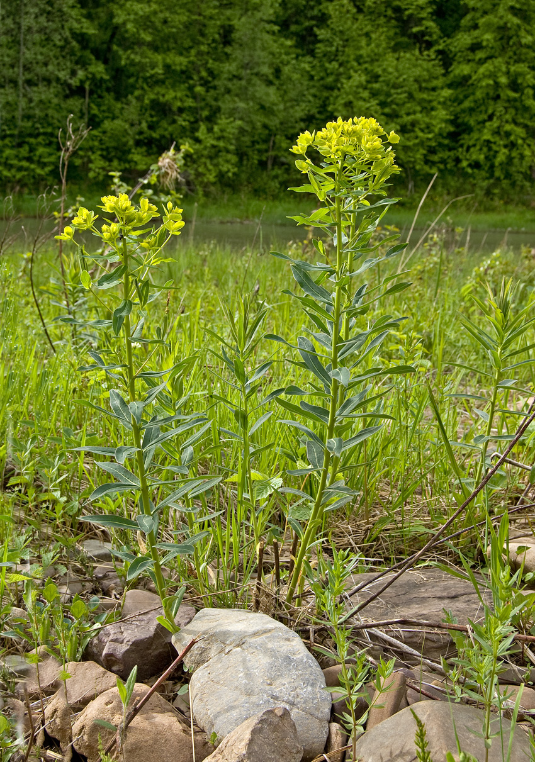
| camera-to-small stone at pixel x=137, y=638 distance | 107.9 cm |
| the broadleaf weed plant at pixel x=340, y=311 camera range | 102.7 cm |
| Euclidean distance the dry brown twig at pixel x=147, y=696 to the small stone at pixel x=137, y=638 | 13.6 cm |
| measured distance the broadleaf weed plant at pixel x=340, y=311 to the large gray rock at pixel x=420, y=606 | 42.7 cm |
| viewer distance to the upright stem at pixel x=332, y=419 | 104.6 cm |
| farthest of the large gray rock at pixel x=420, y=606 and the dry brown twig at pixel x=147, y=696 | The large gray rock |
